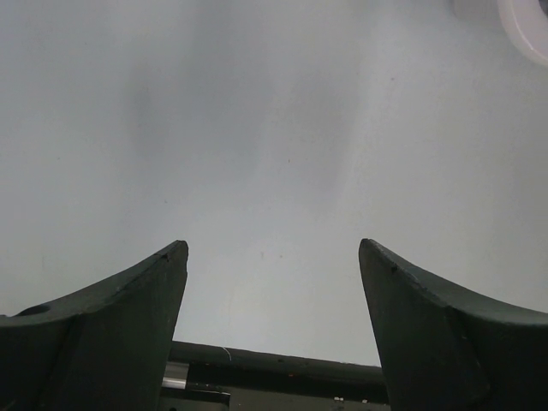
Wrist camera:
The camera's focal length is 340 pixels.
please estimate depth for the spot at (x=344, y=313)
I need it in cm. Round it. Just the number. 29
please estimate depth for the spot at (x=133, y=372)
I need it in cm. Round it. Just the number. 9
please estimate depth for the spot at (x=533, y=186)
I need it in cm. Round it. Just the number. 27
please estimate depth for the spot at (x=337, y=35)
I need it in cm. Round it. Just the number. 22
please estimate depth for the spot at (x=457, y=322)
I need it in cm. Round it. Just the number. 7
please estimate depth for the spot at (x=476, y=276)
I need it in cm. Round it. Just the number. 29
